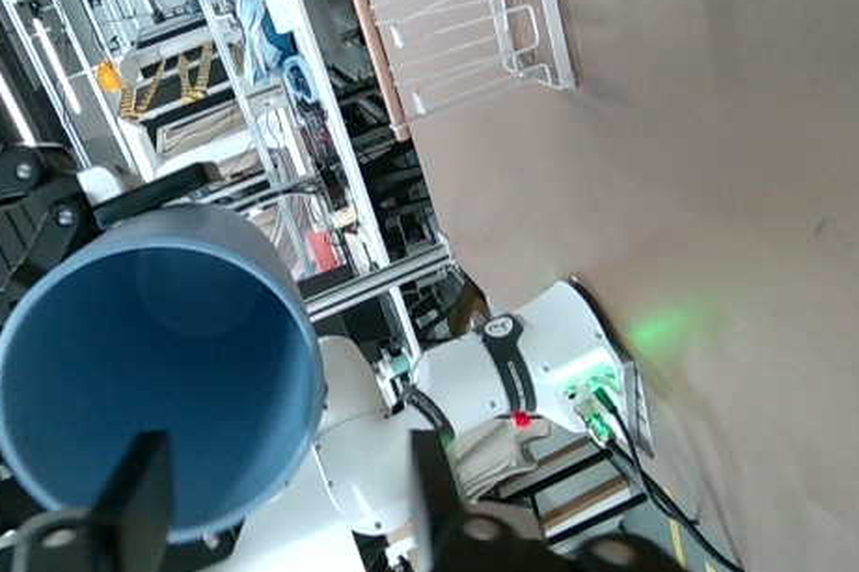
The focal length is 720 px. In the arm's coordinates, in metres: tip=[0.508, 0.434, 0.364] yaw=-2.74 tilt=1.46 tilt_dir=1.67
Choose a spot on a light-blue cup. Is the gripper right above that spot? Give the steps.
Light-blue cup: pixel (170, 326)
Going straight down, the gripper lands: right of the image
Error right in the image ≈ -0.048 m
Error up in the image ≈ -0.079 m
Image right, in the arm's axes = (cos(yaw), sin(yaw)) = (cos(-2.74), sin(-2.74)) = (-0.920, -0.391)
Image up, in the arm's axes = (-sin(yaw), cos(yaw)) = (0.391, -0.920)
Move = error right × image right + error up × image up = -0.048 × (-0.920, -0.391) + (-0.079) × (0.391, -0.920) = (0.013, 0.091) m
Goal = tip + move = (0.508, 0.434) + (0.013, 0.091) = (0.521, 0.525) m
Length of the move = √(0.013² + 0.091²) = 0.092 m
Lined up (within 0.02 m)? 0.092 ≥ 0.02, so no
